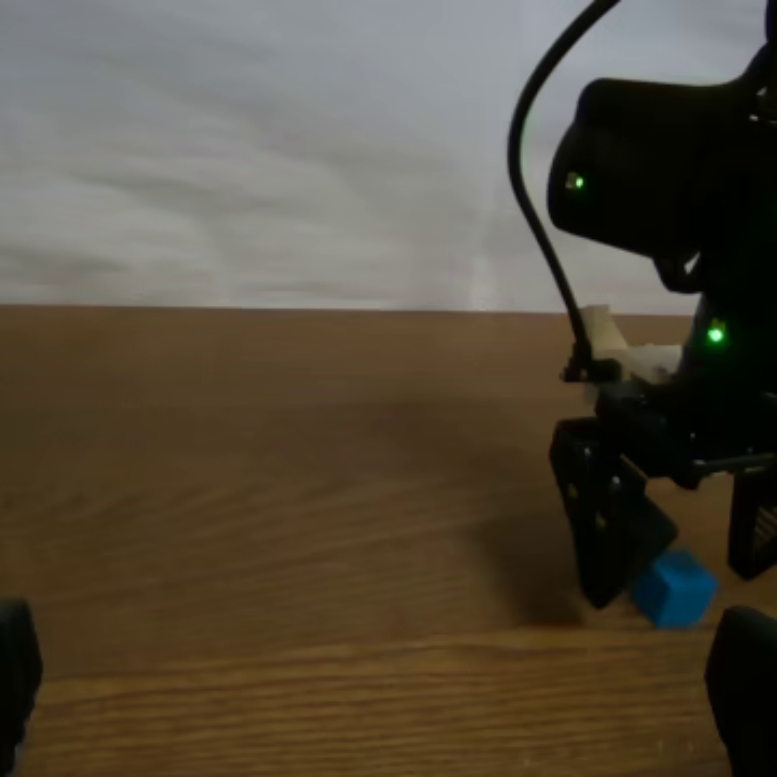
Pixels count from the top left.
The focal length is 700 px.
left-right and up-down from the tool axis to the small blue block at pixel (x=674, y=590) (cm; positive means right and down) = [+13.8, +16.4]
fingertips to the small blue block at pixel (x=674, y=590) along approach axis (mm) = 198
